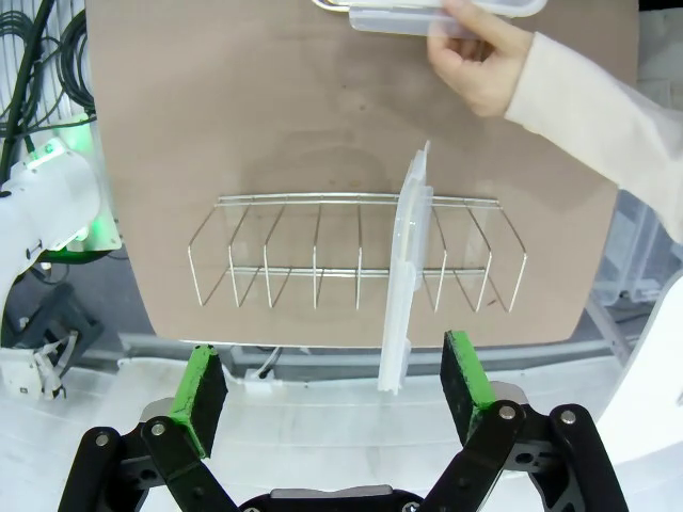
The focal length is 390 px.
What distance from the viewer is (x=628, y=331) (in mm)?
1523

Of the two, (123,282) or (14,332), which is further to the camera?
(14,332)

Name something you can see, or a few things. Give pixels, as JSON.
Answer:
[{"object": "wire rack", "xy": [320, 256]}]

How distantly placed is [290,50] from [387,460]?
4.769ft

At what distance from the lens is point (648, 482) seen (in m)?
1.075

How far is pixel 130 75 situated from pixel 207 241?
0.693 ft

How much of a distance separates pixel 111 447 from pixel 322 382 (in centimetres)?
171.7

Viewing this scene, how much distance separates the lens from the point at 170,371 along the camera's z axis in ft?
5.856

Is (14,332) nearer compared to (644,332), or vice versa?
(644,332)

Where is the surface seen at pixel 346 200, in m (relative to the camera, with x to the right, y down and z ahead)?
(0.000, -0.065, 0.396)

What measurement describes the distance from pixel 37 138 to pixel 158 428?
0.694 m

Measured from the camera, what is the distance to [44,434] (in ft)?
4.706

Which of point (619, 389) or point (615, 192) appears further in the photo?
point (619, 389)

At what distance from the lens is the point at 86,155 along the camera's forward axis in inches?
20.63

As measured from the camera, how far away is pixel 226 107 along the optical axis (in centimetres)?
35.6

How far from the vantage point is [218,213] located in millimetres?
412

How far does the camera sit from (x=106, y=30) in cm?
31.1

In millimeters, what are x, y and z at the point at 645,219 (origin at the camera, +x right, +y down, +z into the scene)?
(1210, -176, 1232)
